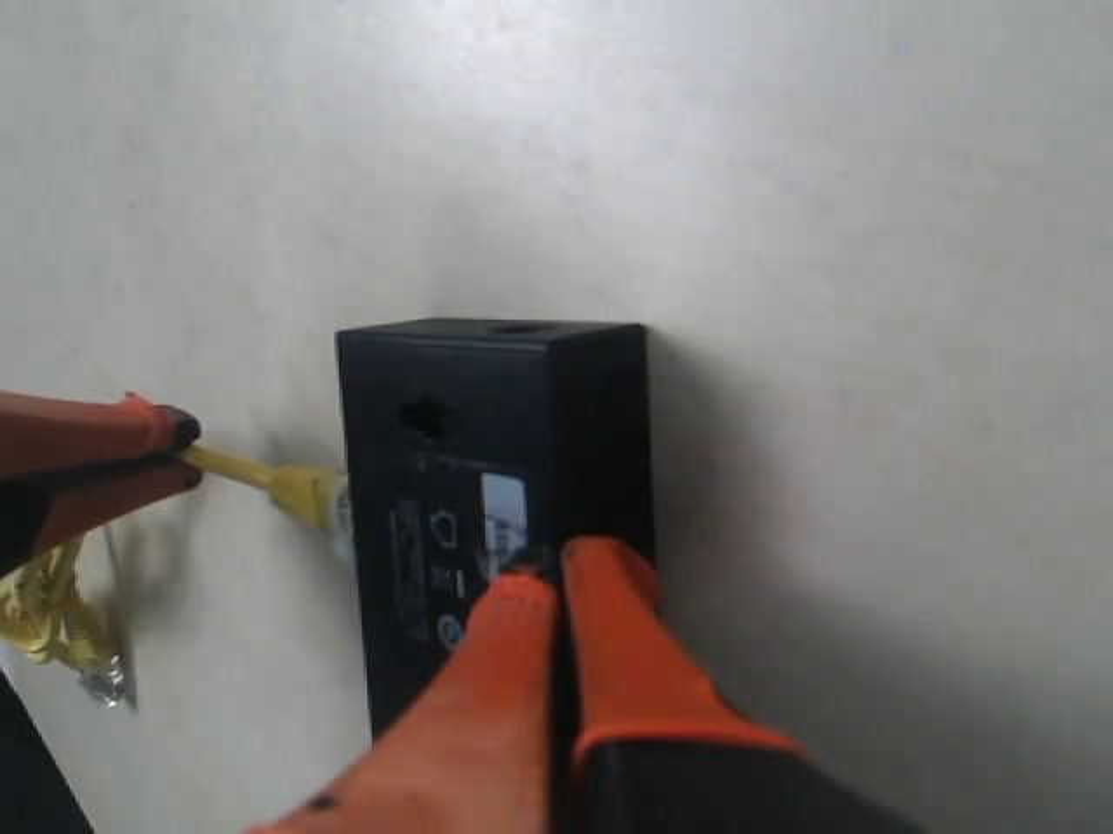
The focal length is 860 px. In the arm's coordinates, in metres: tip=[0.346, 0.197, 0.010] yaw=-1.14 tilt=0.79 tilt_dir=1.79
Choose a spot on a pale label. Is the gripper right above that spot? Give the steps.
Pale label: pixel (501, 511)
Where the gripper would land: (659, 581)
Error right in the picture: about -0.007 m
Error up in the picture: about 0.016 m
Picture right, in the arm's axes = (cos(yaw), sin(yaw)) = (cos(-1.14), sin(-1.14)) = (0.418, -0.909)
Picture up, in the arm's axes = (-sin(yaw), cos(yaw)) = (0.909, 0.418)
Move = error right * picture right + error up * picture up = -0.007 * (0.418, -0.909) + 0.016 * (0.909, 0.418) = (0.012, 0.013) m
New position = tip + move = (0.346, 0.197) + (0.012, 0.013) = (0.358, 0.210) m
Distance to move = sqrt(0.012^2 + 0.013^2) = 0.018 m
Lined up (within 0.02 m)? 0.018 < 0.02, so yes
